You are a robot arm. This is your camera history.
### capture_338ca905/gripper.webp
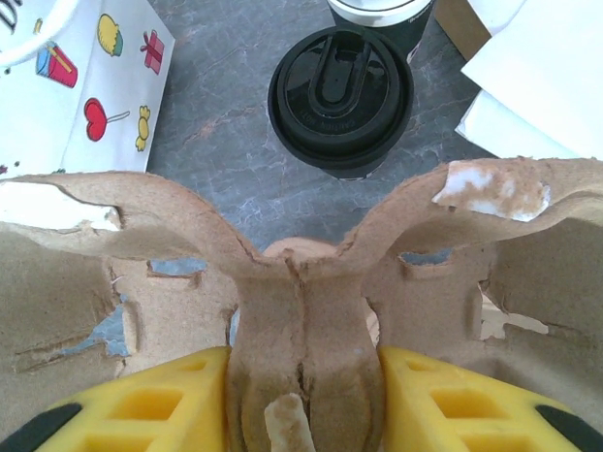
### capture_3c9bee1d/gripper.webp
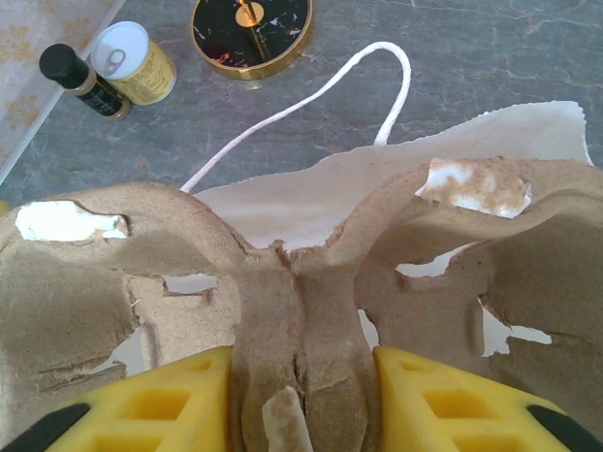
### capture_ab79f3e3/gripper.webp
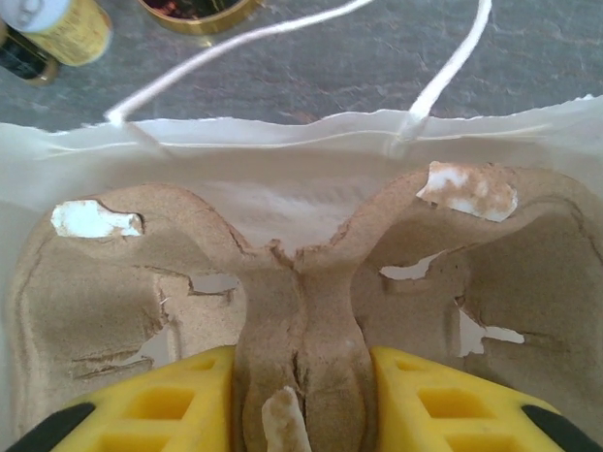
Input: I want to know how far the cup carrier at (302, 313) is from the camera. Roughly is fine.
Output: About 8 cm
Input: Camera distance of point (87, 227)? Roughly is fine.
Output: About 9 cm
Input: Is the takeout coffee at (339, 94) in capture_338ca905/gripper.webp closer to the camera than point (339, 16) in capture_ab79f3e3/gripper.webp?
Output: Yes
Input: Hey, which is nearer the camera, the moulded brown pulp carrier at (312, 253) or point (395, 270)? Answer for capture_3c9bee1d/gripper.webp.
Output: The moulded brown pulp carrier at (312, 253)
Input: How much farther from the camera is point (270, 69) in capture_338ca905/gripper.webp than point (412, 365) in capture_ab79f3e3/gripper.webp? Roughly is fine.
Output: 28 cm
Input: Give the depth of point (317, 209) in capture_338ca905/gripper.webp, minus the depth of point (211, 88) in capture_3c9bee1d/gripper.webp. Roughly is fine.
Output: -14 cm
